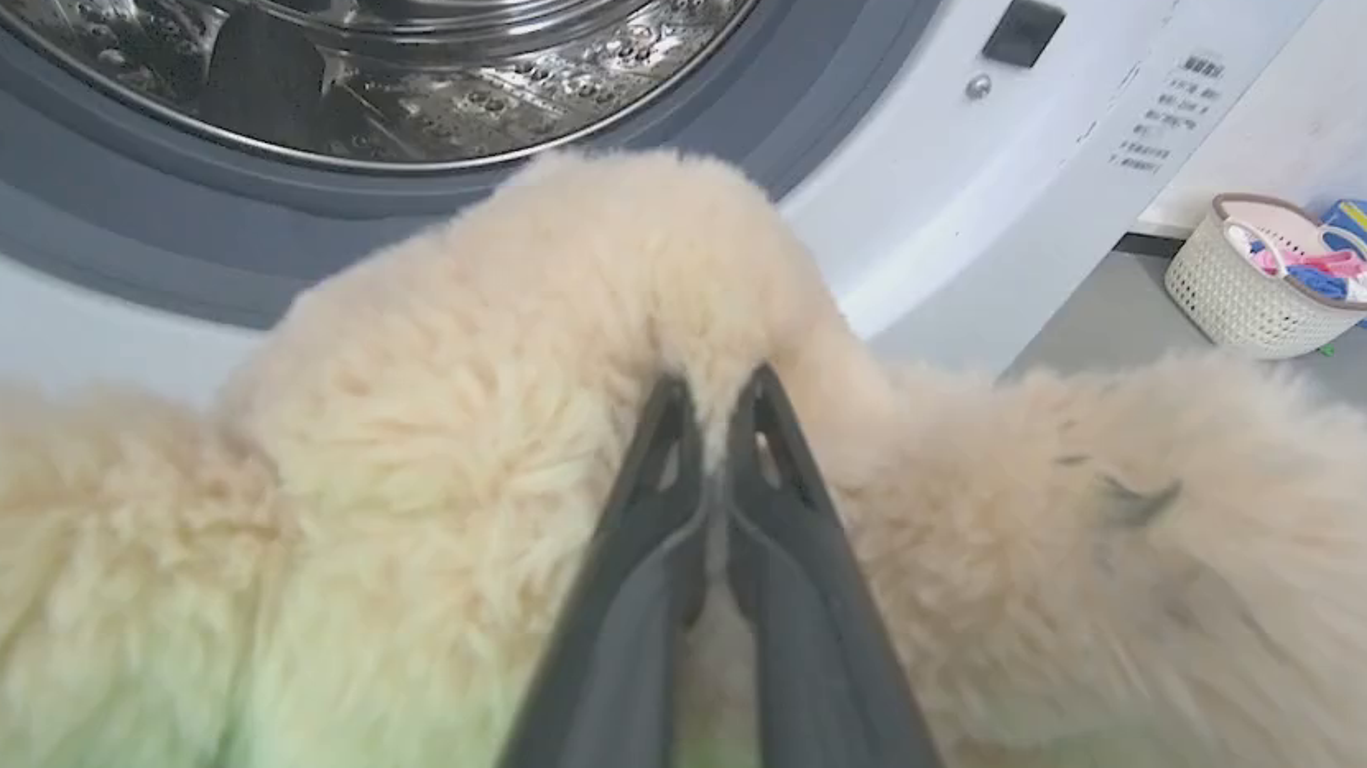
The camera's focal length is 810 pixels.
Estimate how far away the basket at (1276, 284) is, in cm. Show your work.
True size ≈ 26.7 cm
Opposite edges: (1194, 230), (1346, 330)
Apparent size = √((1346 - 1194)² + (330 - 230)²) = 182 px
Distance from the camera = focal length × true size / apparent size = 810 × 26.7 / 182 = 118.8 cm
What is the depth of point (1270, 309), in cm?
113.1
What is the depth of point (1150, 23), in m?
0.27
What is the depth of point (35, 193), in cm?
23.3
